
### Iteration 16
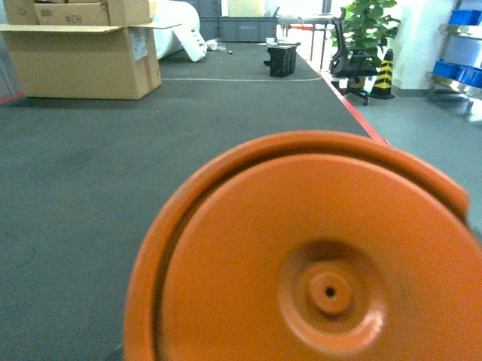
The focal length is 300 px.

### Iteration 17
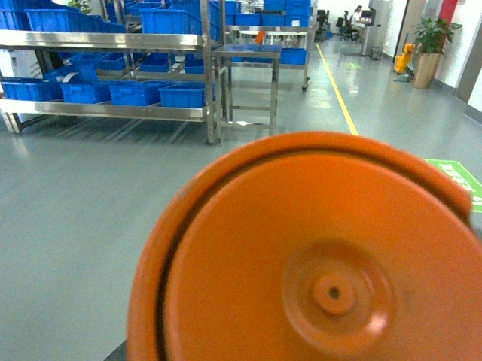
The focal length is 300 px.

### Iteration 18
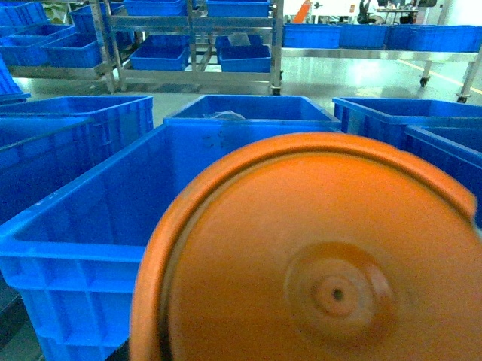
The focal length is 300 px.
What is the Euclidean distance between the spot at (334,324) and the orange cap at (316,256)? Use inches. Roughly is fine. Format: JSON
{"result_in": 1}

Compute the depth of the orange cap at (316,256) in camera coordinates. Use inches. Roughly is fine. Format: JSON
{"result_in": 4}

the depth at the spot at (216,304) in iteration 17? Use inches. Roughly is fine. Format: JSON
{"result_in": 3}

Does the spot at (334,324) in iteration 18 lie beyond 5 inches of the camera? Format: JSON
{"result": false}

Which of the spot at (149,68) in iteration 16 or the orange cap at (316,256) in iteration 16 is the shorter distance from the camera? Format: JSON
{"result": "orange cap at (316,256) in iteration 16"}

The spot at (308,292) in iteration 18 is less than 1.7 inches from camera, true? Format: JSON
{"result": false}

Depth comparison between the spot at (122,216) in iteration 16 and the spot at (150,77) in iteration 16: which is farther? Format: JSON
{"result": "spot at (150,77) in iteration 16"}

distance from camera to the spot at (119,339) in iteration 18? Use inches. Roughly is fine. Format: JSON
{"result_in": 8}

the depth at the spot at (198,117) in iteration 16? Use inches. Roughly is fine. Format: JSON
{"result_in": 38}

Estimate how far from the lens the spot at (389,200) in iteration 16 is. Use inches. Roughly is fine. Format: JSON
{"result_in": 3}

